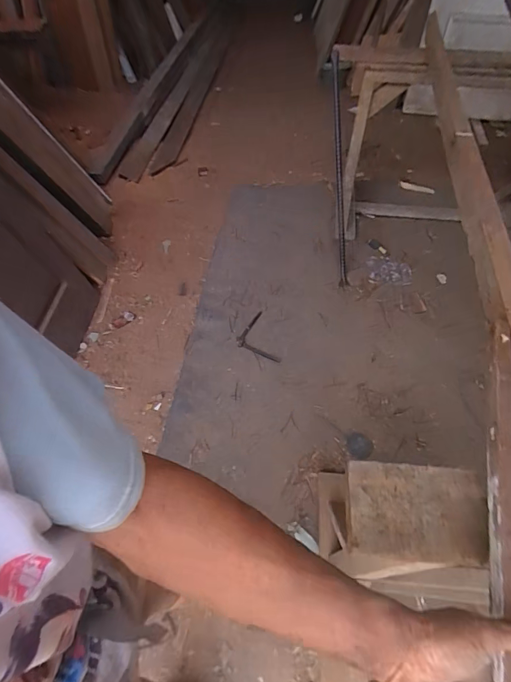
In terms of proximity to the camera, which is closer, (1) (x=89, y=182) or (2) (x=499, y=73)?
(2) (x=499, y=73)

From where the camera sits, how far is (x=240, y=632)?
3.435 feet

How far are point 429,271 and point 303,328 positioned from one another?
0.612m

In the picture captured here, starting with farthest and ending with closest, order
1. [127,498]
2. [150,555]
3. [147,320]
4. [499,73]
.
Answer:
[147,320]
[499,73]
[150,555]
[127,498]

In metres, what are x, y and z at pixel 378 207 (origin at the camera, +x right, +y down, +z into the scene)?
(0.605, -0.658, 1.867)

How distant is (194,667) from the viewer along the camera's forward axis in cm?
100.3

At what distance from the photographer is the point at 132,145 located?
6.856ft

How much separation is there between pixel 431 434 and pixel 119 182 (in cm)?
196.1

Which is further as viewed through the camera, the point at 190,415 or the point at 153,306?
the point at 153,306

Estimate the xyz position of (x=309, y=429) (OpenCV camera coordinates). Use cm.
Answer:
(19.1, 31.4, 135.2)

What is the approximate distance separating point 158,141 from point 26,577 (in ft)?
8.230

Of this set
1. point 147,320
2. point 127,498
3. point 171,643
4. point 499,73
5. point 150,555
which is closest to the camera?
point 127,498

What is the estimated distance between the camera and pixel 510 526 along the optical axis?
0.383m

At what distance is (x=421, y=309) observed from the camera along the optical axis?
158.5 cm

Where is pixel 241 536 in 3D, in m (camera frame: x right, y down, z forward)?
(-0.012, 0.162, 0.316)

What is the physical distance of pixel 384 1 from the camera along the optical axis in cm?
153.8

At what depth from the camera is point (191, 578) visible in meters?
0.310

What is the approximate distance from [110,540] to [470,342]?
56.98 inches

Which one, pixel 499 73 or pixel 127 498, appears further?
pixel 499 73

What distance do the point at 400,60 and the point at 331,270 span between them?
78.8 cm

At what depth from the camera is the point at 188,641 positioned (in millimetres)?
1030

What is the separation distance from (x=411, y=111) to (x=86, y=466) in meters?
2.403

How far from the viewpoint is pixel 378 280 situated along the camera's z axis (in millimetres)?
1654
